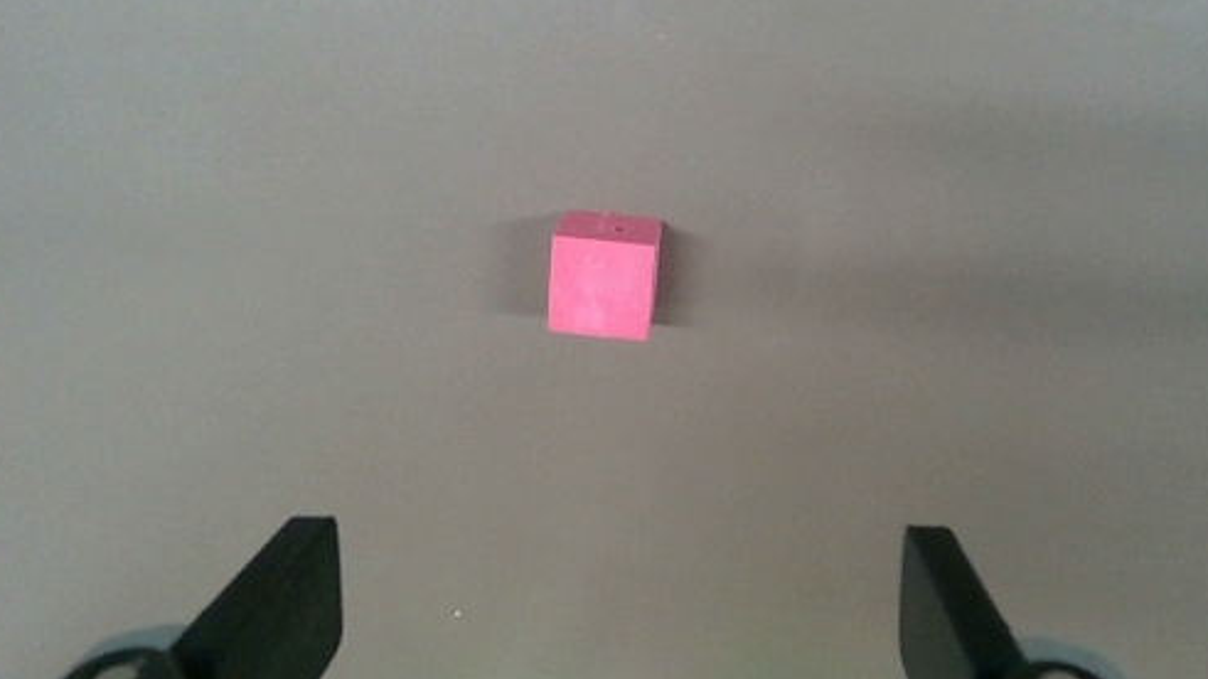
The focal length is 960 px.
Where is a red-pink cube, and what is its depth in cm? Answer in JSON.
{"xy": [606, 252], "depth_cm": 55.1}
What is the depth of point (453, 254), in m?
0.618
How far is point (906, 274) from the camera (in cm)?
60.9
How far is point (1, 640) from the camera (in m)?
0.701
